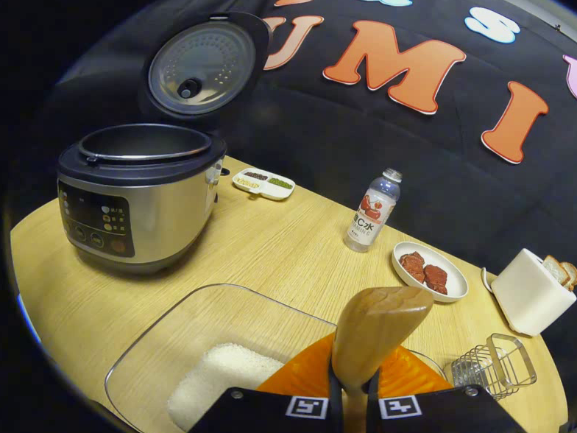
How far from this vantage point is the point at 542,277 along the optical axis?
0.255 metres

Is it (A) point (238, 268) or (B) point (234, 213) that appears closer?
(A) point (238, 268)

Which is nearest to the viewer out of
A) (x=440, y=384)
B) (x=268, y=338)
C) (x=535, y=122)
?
(x=440, y=384)

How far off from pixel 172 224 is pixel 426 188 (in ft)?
2.090

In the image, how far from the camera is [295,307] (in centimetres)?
30.0

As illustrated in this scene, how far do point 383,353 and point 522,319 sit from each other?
505 mm

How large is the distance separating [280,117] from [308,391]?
2.539 ft

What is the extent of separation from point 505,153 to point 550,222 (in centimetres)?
32.7

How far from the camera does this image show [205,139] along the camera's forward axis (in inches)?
12.62

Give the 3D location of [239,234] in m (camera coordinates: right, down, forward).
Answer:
(-0.093, 0.037, 0.432)

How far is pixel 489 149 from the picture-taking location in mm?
457

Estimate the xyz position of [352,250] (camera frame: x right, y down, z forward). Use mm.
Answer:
(133, 80, 471)

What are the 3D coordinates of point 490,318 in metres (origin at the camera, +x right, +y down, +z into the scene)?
(0.423, 0.257, 0.321)

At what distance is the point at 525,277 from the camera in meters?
0.309

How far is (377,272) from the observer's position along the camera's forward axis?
1.377 ft

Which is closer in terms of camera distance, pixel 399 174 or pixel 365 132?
pixel 399 174

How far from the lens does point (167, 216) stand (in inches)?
8.93

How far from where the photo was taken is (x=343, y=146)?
65.5 cm

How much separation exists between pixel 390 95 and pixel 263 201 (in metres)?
0.483

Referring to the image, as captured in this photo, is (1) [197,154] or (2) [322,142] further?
(2) [322,142]

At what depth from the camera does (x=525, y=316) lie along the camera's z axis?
250 millimetres

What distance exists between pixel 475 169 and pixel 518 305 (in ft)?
1.467

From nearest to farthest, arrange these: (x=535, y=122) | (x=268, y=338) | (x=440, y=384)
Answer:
(x=440, y=384) < (x=268, y=338) < (x=535, y=122)
